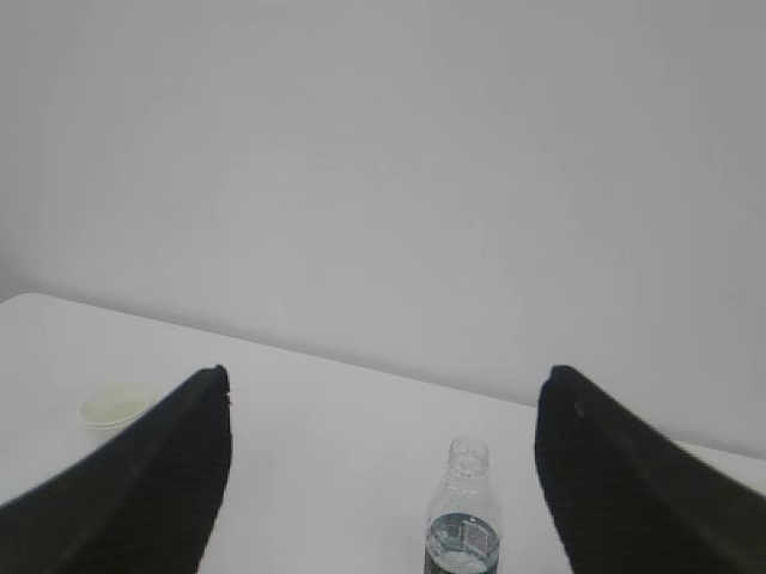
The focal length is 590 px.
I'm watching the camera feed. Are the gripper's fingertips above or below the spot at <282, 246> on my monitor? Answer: Below
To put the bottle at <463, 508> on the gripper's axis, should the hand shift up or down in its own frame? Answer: Down
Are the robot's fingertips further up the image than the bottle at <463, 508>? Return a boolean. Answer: True
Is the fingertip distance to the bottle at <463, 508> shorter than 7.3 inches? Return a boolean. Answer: False
